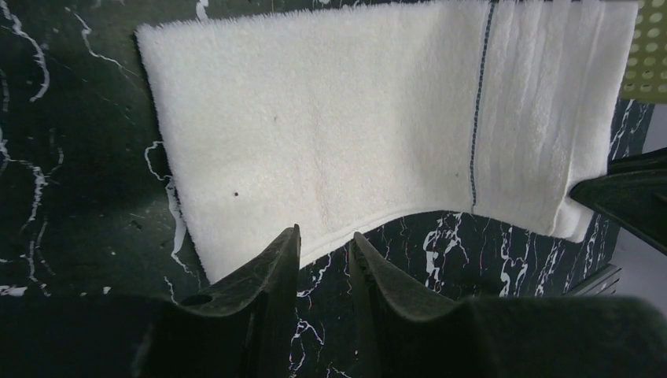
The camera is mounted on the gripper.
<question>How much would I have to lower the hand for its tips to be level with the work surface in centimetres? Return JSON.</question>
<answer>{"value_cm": 8.9}</answer>
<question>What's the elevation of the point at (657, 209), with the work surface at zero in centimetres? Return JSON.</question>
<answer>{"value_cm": 15.5}</answer>
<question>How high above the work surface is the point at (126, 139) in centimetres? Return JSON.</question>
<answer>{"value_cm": 0.0}</answer>
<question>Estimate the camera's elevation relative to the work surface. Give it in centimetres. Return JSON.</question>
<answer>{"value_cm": 20.5}</answer>
